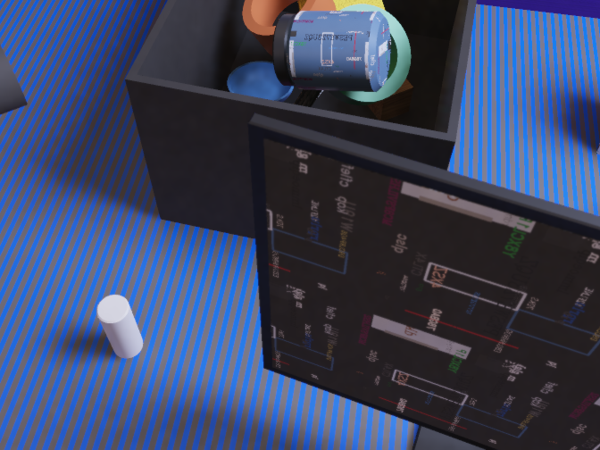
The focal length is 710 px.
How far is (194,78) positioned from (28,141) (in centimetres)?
23.8

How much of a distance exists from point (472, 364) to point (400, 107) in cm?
49.0

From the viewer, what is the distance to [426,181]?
351 millimetres

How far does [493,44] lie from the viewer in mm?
1002

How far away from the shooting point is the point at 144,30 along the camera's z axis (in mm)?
1004

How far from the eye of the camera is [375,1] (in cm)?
85.2

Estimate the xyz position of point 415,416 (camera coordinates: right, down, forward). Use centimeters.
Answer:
(9.7, 16.0, 58.8)

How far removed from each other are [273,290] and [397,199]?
162mm

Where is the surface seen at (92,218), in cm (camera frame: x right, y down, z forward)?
(-24.0, -0.8, 81.9)

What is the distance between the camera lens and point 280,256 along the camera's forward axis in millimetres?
462

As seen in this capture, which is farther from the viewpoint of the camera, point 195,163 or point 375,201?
point 195,163

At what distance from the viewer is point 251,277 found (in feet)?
2.553

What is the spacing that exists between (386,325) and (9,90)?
1.060 ft

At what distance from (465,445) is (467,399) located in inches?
6.39

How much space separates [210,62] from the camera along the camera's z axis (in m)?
0.860

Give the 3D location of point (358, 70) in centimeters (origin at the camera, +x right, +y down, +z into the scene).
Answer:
(5.7, -15.0, 68.3)

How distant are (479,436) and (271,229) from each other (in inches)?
10.65

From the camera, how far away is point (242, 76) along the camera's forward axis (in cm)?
90.7

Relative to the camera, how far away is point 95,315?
29.47 inches
